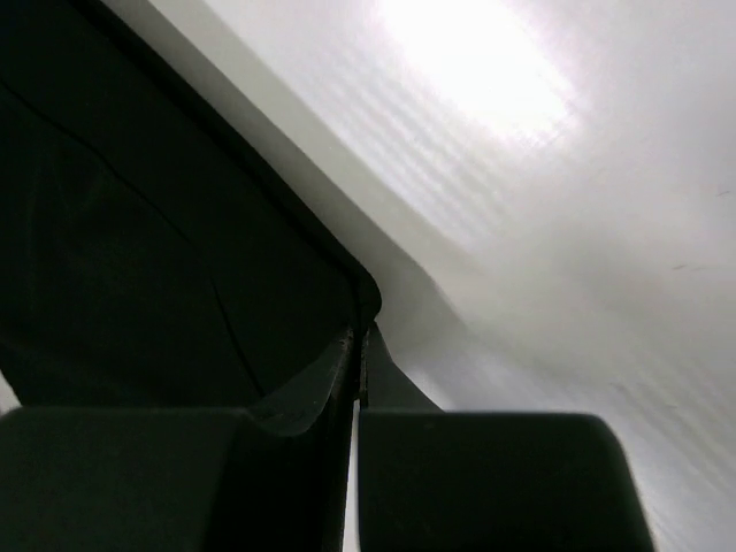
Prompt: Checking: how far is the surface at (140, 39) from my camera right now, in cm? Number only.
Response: 19.0

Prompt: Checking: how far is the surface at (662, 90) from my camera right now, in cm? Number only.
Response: 11.5

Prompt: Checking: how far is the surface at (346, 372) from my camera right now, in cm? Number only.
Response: 9.9

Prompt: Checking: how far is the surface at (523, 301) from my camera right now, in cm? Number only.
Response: 14.7

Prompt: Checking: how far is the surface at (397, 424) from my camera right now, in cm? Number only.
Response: 3.3

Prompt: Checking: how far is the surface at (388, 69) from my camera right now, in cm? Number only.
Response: 14.9

